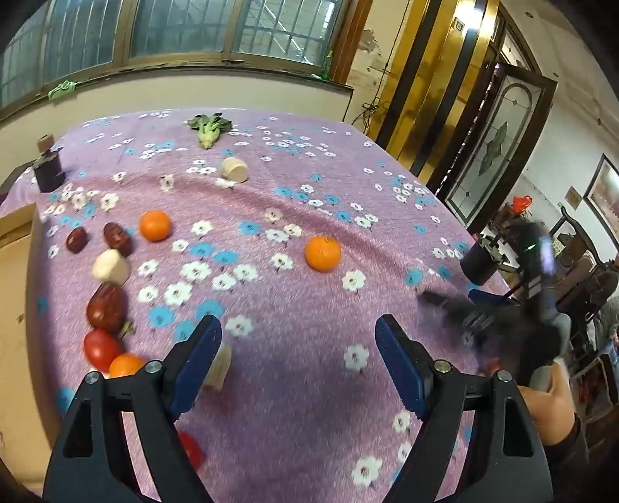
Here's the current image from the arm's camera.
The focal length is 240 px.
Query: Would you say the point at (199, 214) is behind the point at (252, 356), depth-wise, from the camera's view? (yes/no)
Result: yes
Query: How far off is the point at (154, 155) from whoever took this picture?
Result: 0.328 m
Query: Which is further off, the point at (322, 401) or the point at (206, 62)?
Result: the point at (206, 62)
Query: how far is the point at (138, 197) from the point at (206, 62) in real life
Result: 1.203 m
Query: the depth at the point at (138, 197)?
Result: 0.238 m
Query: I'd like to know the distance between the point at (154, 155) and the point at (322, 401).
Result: 0.419 m
